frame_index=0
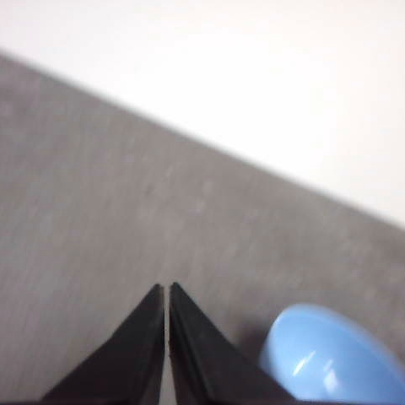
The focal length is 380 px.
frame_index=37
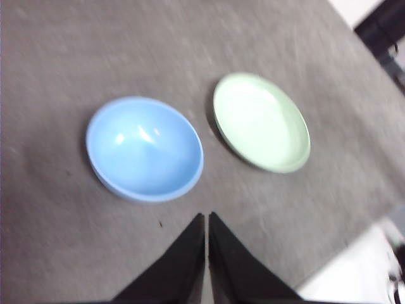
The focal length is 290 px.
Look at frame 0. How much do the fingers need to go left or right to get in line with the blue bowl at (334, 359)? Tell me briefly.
For the blue bowl at (334, 359): 14.0 cm to the right.
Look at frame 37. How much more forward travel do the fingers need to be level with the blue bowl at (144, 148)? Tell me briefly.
Roughly 24.7 cm.
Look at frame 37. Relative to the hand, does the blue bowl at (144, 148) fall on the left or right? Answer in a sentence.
The answer is left.
